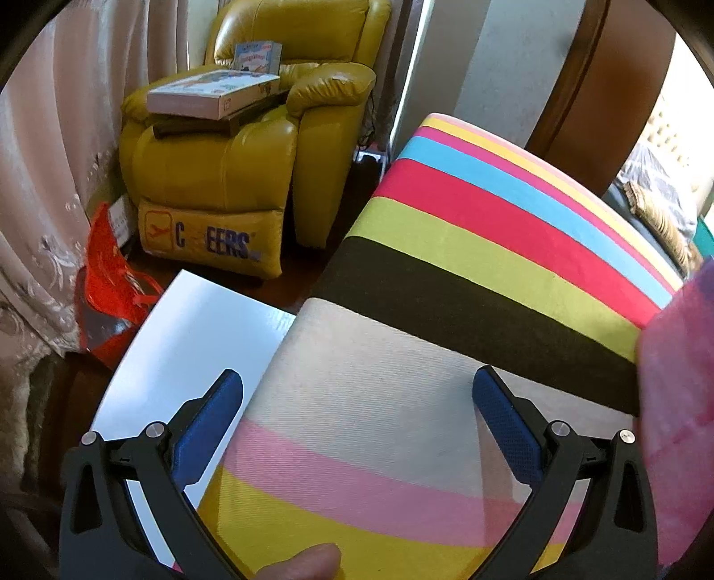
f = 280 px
1. What's the range from the camera to the yellow armchair at pixel column 222, row 178, in cm?
63.7 cm
2. How far from the striped cloth at pixel column 469, row 277 is the yellow armchair at pixel column 222, row 178, in cm?
72.5 cm
3. Please report the distance between the lens and pixel column 426, row 344. In cm, please.
12.1 cm
4. Is it pixel column 340, row 132 or pixel column 383, row 427 that's farther from the camera?
pixel column 340, row 132
5. Looking at this photo, what's the depth of the white tabletop at pixel column 196, row 348, in cm?
28.1 cm
6. How much deeper does the striped cloth at pixel column 469, row 277 sit in the image than pixel column 456, row 356, in cm?
2.6 cm
